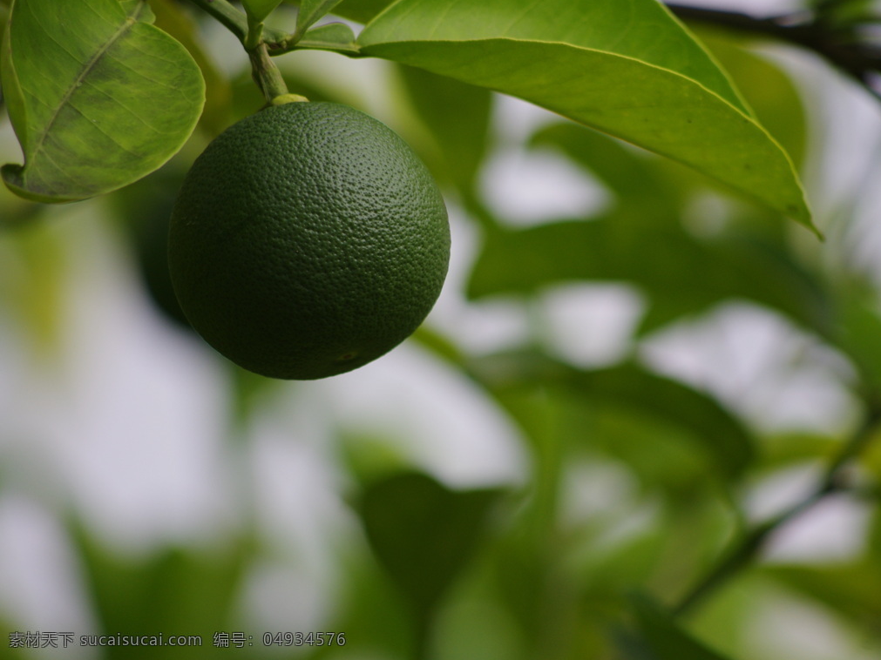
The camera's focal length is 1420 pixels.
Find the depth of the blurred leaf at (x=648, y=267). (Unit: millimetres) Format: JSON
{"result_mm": 474}
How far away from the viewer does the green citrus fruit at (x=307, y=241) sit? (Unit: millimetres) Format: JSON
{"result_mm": 298}
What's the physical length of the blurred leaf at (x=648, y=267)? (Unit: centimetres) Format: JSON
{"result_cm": 11.3}
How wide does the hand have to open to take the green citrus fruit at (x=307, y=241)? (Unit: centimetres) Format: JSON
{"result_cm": 6.0}
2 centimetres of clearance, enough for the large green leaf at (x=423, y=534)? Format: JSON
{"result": false}
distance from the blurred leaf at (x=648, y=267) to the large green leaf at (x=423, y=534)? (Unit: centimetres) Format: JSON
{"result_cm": 11.6}
